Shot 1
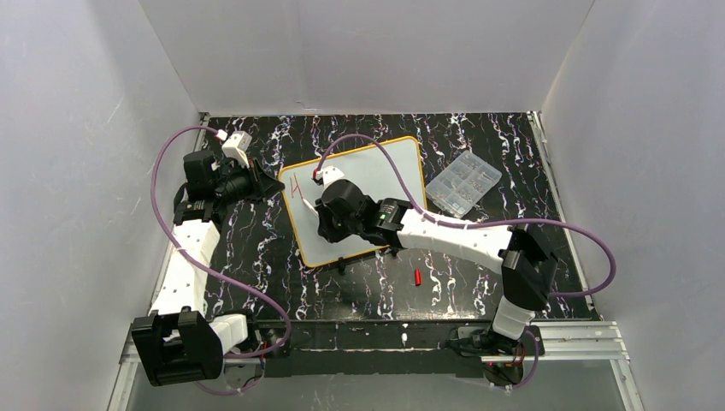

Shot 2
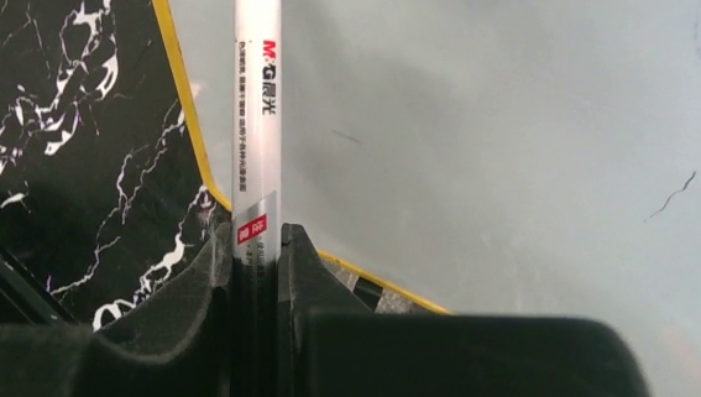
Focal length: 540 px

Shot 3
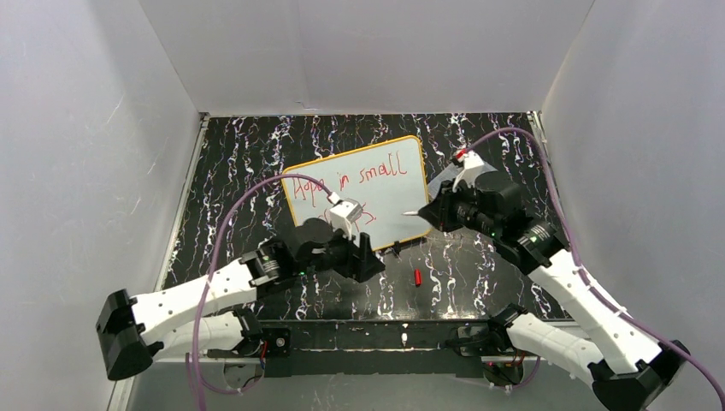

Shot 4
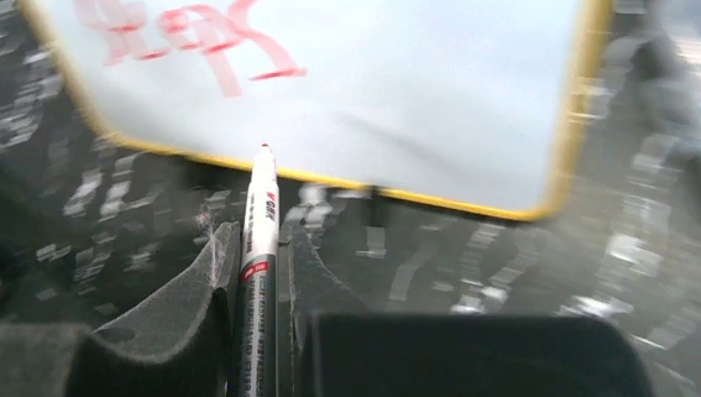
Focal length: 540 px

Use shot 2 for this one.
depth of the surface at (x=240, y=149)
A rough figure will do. About 11 centimeters
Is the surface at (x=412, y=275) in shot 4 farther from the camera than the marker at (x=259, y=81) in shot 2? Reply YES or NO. YES
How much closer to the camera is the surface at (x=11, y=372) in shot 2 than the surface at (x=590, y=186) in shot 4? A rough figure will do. 32 centimeters
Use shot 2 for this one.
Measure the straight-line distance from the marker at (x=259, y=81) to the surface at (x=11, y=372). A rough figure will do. About 8 centimeters
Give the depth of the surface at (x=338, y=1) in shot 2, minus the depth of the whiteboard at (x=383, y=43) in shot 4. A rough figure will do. -14 centimeters
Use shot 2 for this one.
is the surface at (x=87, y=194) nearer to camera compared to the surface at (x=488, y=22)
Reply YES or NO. NO
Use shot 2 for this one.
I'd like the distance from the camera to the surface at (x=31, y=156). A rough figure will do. About 32 centimeters
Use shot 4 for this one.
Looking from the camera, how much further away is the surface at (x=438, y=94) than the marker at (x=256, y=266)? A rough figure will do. About 18 centimeters
